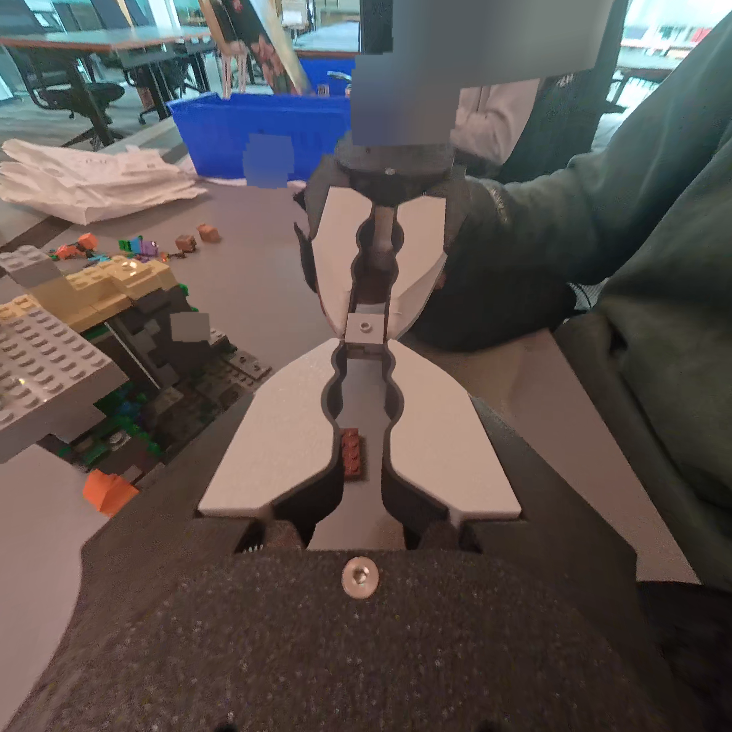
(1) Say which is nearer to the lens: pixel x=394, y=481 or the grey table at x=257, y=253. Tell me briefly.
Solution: It looks like pixel x=394, y=481 is nearer.
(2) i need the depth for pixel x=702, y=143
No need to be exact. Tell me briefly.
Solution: It's about 22 centimeters away.
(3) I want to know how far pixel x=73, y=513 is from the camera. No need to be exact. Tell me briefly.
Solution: About 18 centimeters from the camera.
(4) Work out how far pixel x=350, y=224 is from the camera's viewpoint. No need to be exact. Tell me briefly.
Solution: About 16 centimeters from the camera.
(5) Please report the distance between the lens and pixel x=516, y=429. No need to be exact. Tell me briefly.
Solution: Depth: 22 centimeters.
